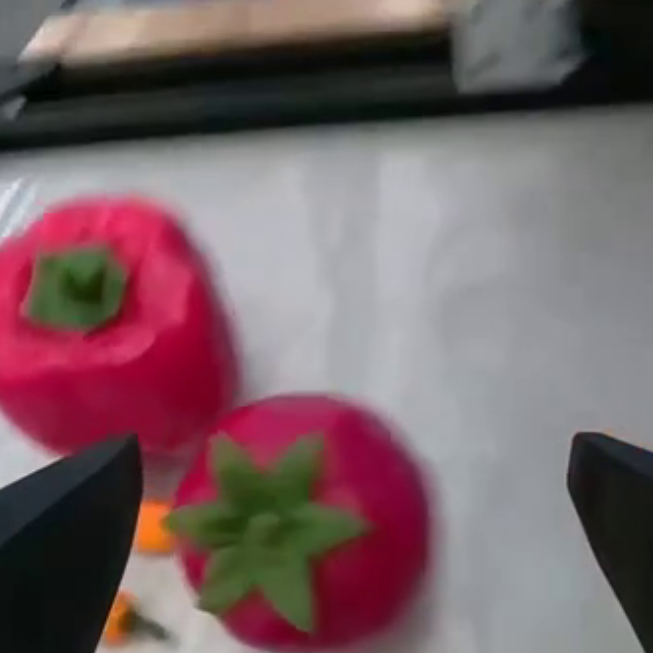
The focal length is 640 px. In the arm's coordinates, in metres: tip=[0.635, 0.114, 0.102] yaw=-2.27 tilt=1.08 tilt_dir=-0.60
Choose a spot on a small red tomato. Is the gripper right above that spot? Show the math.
Small red tomato: at (300, 517)
Going straight down, the gripper lands at: (382, 579)
Gap right in the image ≈ -0.015 m
Gap up in the image ≈ 0.008 m
Image right, in the arm's axes = (cos(yaw), sin(yaw)) = (cos(-2.27), sin(-2.27)) = (-0.644, -0.765)
Image up, in the arm's axes = (-sin(yaw), cos(yaw)) = (0.765, -0.644)
Move = gap right * image right + gap up * image up = -0.015 * (-0.644, -0.765) + 0.008 * (0.765, -0.644) = (0.016, 0.006) m
New position = tip + move = (0.635, 0.114) + (0.016, 0.006) = (0.651, 0.120) m
Distance to move = sqrt(0.016^2 + 0.006^2) = 0.017 m
Lined up (within 0.02 m)? 0.017 < 0.02, so yes
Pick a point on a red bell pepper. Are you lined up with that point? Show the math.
Red bell pepper: at (101, 324)
Going straight down, the gripper lands at: (382, 579)
Gap right in the image ≈ -0.066 m
Gap up in the image ≈ 0.062 m
Image right, in the arm's axes = (cos(yaw), sin(yaw)) = (cos(-2.27), sin(-2.27)) = (-0.644, -0.765)
Image up, in the arm's axes = (-sin(yaw), cos(yaw)) = (0.765, -0.644)
Move = gap right * image right + gap up * image up = -0.066 * (-0.644, -0.765) + 0.062 * (0.765, -0.644) = (0.090, 0.011) m
New position = tip + move = (0.635, 0.114) + (0.090, 0.011) = (0.725, 0.125) m
Distance to move = sqrt(0.090^2 + 0.011^2) = 0.091 m
Lined up (within 0.02 m)? 0.091 >= 0.02, so no
